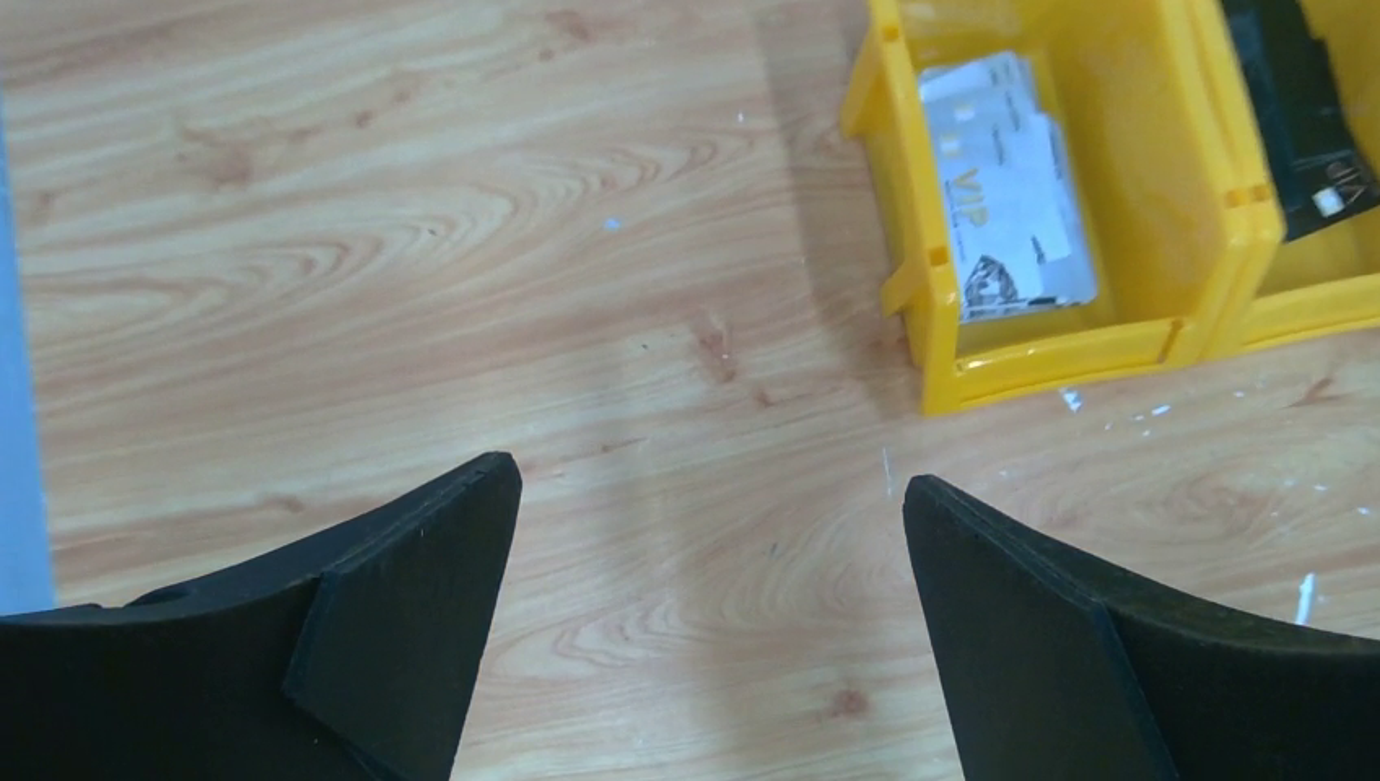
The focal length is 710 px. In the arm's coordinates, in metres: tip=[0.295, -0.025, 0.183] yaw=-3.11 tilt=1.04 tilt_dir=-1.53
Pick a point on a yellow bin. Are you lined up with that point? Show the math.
Yellow bin: at (1175, 204)
Spot straight below the gripper: (713, 502)
Gap right in the image ≈ 0.183 m
Gap up in the image ≈ 0.118 m
Image right, in the arm's axes = (cos(yaw), sin(yaw)) = (cos(-3.11), sin(-3.11)) = (-1.000, -0.032)
Image up, in the arm's axes = (-sin(yaw), cos(yaw)) = (0.032, -1.000)
Move = gap right × image right + gap up × image up = 0.183 × (-1.000, -0.032) + 0.118 × (0.032, -1.000) = (-0.179, -0.124) m
New position = tip + move = (0.295, -0.025) + (-0.179, -0.124) = (0.116, -0.149) m
Distance to move = √((-0.179)² + (-0.124)²) = 0.218 m
Lined up (within 0.02 m)? 0.218 ≥ 0.02, so no
